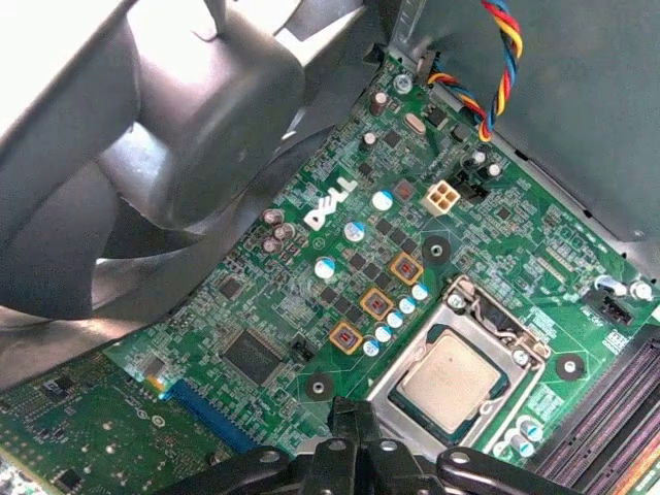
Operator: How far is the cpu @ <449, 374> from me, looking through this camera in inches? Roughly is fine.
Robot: The distance from the camera to the cpu @ <449, 374> is 6 inches.
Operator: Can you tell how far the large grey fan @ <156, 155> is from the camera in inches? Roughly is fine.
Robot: The large grey fan @ <156, 155> has a depth from the camera of 2 inches.
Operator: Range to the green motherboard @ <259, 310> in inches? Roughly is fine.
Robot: Along the camera's viewing axis, the green motherboard @ <259, 310> is 7 inches out.
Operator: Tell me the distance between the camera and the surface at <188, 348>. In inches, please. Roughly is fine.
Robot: The z-distance from the camera to the surface at <188, 348> is 7 inches.
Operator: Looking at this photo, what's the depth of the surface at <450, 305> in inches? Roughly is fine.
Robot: Looking through the camera, the surface at <450, 305> is about 7 inches away.
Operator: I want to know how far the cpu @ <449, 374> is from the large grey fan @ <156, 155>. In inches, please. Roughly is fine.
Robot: A string stretched from the cpu @ <449, 374> to the large grey fan @ <156, 155> would measure 6 inches.
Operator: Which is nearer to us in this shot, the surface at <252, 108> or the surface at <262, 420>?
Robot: Out of the surface at <252, 108> and the surface at <262, 420>, closest to the camera is the surface at <252, 108>.
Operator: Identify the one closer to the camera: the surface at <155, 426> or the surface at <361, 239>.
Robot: Depth-wise, of the surface at <155, 426> and the surface at <361, 239>, the nearer is the surface at <155, 426>.
